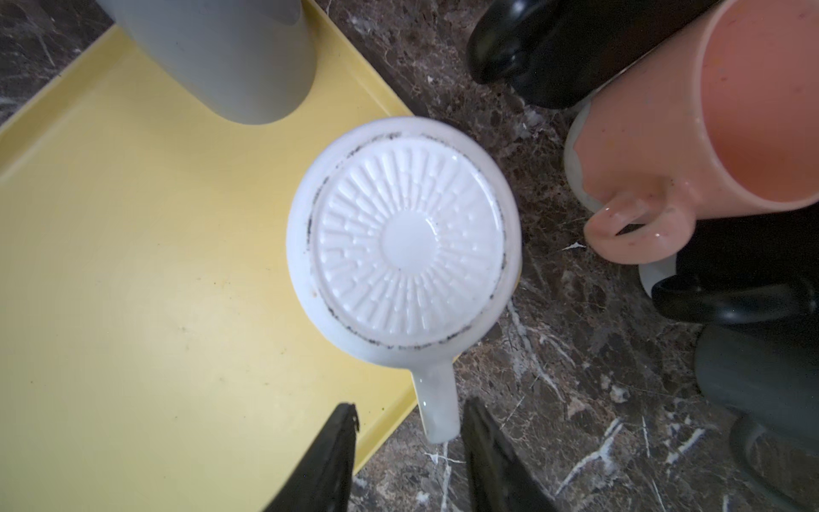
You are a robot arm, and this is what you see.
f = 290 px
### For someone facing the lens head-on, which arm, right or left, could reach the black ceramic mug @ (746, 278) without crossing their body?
Left.

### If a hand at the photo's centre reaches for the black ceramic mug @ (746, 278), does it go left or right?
Right.

